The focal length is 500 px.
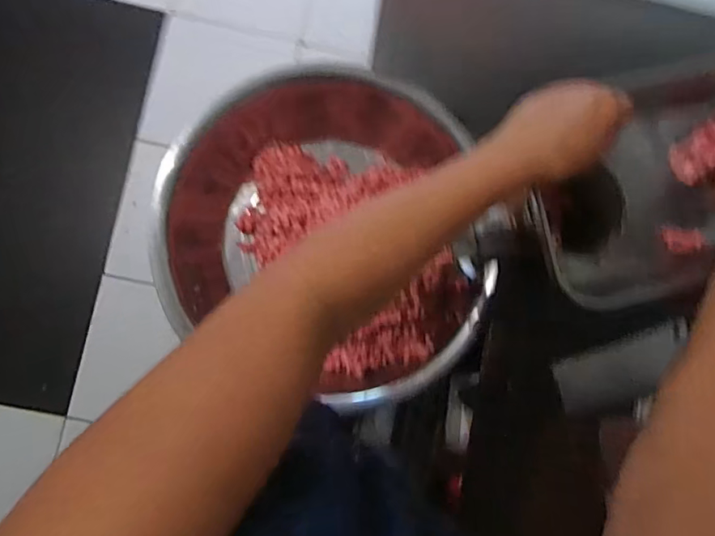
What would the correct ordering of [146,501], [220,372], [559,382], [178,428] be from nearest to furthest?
[146,501], [178,428], [220,372], [559,382]

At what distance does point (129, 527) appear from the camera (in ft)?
0.67

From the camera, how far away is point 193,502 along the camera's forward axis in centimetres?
22.6

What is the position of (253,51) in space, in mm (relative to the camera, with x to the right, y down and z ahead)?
(-321, -665, 1545)

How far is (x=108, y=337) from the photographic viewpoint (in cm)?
140.6

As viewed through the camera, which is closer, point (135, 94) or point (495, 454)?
point (495, 454)

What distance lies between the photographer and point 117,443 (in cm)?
22.4

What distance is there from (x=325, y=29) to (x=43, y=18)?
79.0 centimetres

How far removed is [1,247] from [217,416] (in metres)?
1.93

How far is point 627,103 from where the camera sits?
0.44 metres

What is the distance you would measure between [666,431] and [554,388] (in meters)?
0.34

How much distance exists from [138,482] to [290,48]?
1535 millimetres

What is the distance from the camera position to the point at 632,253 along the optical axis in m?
0.53

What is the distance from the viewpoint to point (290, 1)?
1506 millimetres

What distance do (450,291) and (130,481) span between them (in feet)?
2.36

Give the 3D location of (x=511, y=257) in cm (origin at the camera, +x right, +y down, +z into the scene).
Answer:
(22.3, -1.6, 72.7)

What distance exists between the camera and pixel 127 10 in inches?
56.01

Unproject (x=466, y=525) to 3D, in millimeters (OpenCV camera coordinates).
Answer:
(157, 368, 719)

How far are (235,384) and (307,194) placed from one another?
72.8 cm

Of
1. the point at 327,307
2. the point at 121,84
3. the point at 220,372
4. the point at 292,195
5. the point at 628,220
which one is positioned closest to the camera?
the point at 220,372

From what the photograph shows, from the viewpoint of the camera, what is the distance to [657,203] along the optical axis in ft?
1.74

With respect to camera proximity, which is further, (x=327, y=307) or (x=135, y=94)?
(x=135, y=94)

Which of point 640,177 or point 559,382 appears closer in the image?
point 640,177
